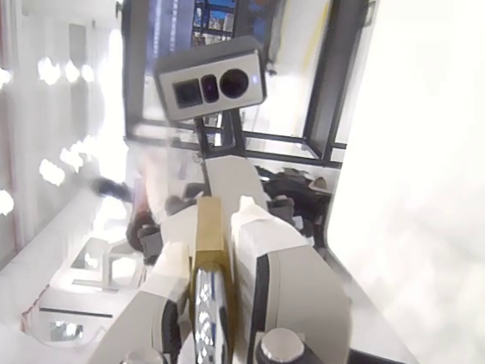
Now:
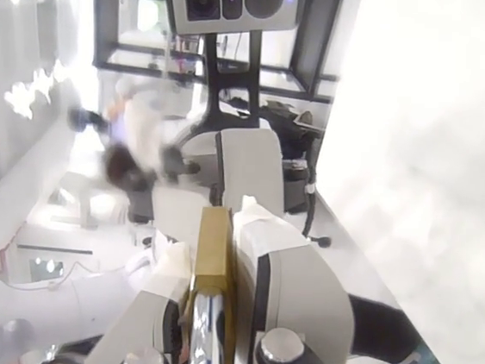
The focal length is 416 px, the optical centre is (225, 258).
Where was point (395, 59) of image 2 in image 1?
[396, 125]
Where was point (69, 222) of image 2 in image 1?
[91, 285]
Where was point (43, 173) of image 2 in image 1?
[68, 239]
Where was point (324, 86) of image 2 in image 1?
[335, 153]
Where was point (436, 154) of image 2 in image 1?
[437, 208]
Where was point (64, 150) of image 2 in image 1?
[88, 217]
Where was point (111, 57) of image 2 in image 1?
[137, 130]
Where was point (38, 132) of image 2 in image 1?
[65, 200]
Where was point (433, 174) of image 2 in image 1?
[436, 227]
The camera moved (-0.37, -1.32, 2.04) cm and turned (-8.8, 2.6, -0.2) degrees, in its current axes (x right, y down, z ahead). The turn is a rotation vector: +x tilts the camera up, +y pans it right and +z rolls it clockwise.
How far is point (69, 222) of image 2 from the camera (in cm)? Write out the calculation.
Match in image 1: (91, 285)
Lens distortion: small
Without the rotation = (91, 285) rotated by (8.8, -2.6, 0.2) degrees = (70, 220)
Parallax in y = 220 - 222 = -2 px, too small to triangulate
Depth ~ 578.1 cm
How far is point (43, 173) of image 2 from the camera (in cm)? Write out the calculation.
Match in image 1: (68, 239)
Lens distortion: small
Without the rotation = (68, 239) rotated by (8.8, -2.6, 0.2) degrees = (43, 172)
Parallax in y = 172 - 173 = -1 px, too small to triangulate
Depth ~ 578.6 cm
